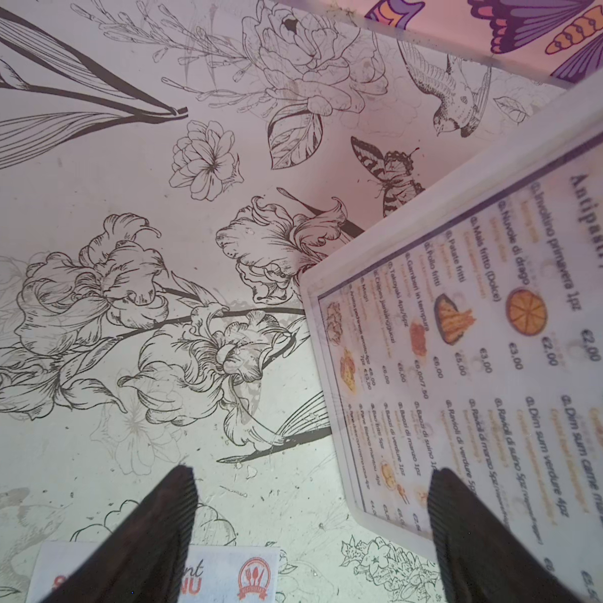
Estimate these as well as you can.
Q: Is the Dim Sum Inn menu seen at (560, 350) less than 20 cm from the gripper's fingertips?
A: yes
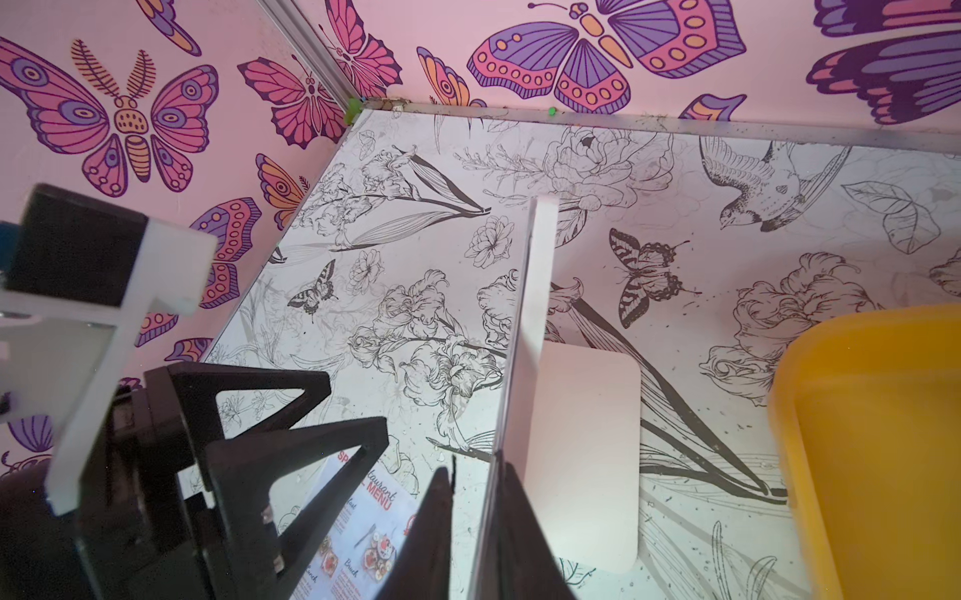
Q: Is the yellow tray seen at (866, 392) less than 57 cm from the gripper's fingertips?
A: yes
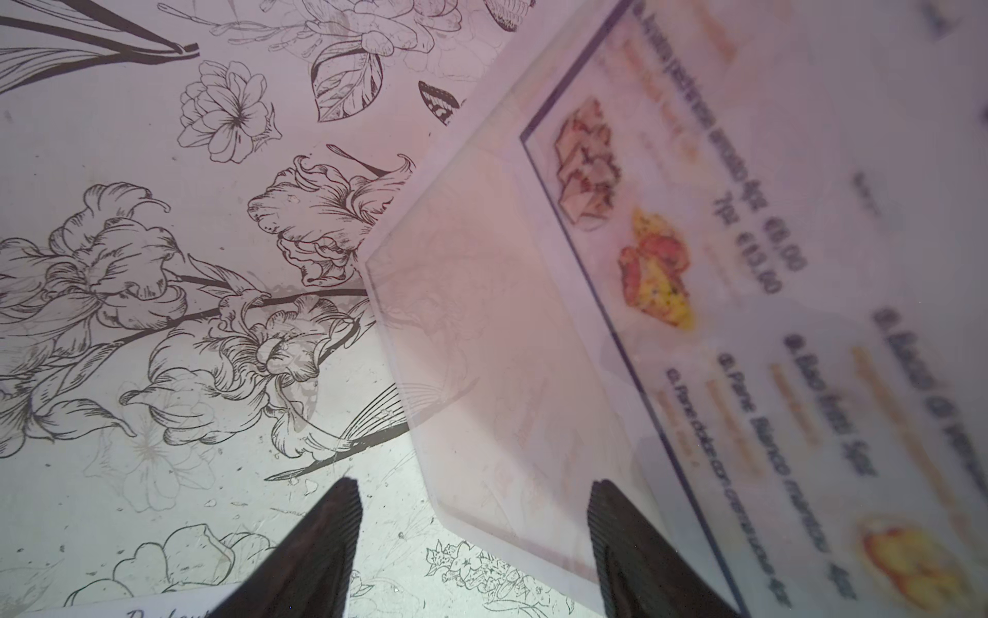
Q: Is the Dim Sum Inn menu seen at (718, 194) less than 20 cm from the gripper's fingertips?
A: yes
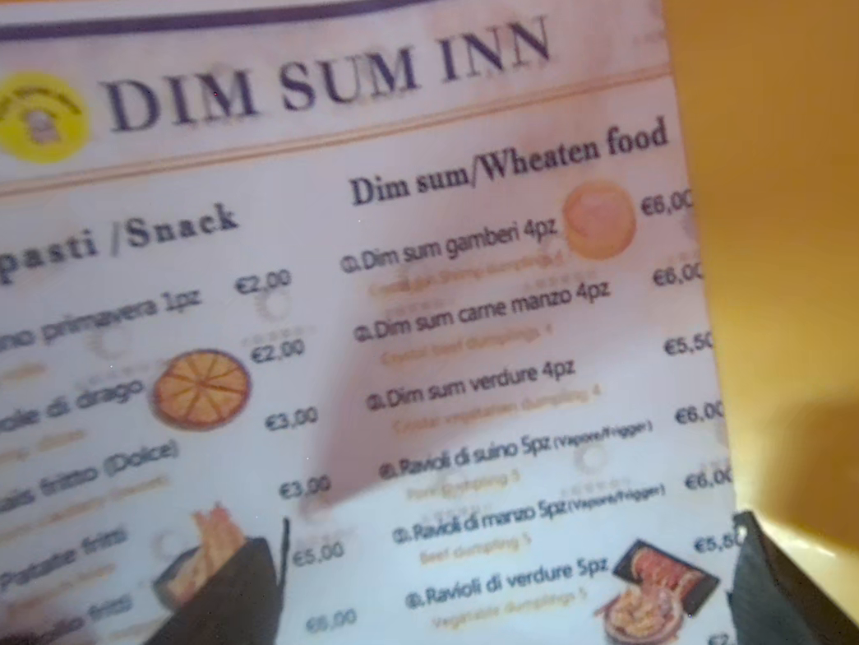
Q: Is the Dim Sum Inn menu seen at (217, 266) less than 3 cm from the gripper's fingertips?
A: no
